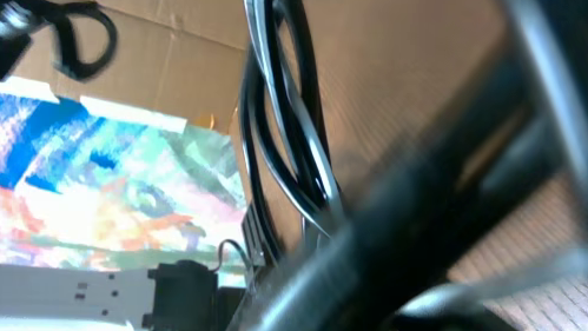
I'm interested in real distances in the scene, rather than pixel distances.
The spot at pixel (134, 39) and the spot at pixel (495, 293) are 31.2 inches apart.
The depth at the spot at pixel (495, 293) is 9.3 inches.
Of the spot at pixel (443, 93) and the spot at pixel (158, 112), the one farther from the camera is the spot at pixel (158, 112).
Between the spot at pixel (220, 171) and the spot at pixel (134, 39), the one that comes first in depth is the spot at pixel (134, 39).
